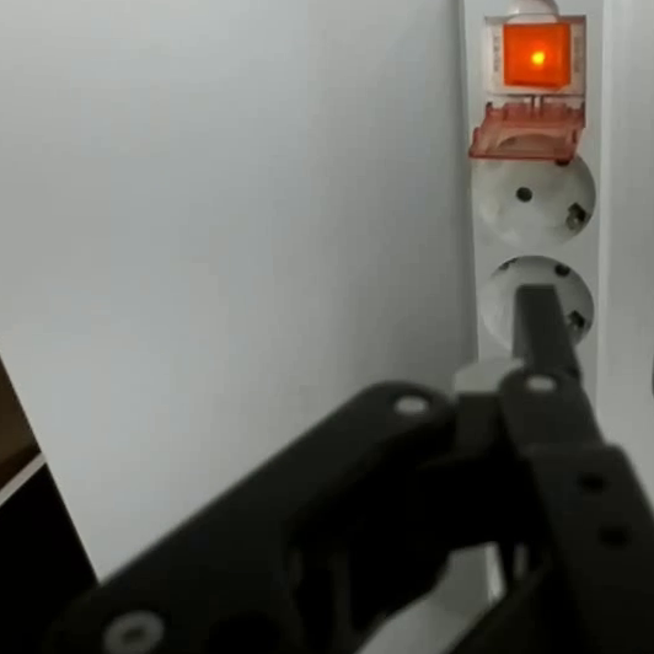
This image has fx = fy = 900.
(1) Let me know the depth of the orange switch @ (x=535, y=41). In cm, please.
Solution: 28.0 cm
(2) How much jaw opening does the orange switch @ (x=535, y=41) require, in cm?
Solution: 2.0 cm
